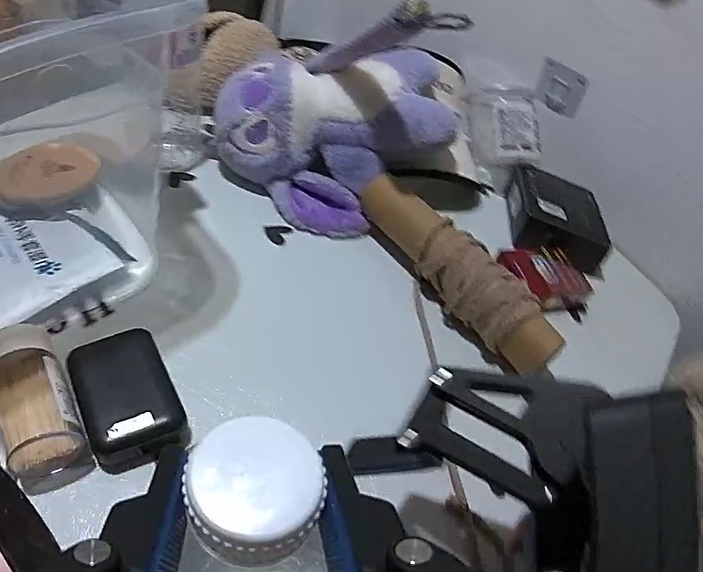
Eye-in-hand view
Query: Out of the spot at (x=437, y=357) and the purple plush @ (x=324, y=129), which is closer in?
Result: spot at (x=437, y=357)
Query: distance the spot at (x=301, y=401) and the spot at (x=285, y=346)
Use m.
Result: 0.043
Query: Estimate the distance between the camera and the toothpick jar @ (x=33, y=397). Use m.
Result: 0.217
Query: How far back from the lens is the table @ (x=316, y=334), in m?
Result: 0.337
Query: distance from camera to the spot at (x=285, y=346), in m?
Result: 0.324
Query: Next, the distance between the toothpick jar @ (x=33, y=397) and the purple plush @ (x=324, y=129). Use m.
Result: 0.314
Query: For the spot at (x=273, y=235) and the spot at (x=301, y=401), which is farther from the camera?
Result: spot at (x=273, y=235)
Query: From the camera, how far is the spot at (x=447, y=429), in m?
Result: 0.184
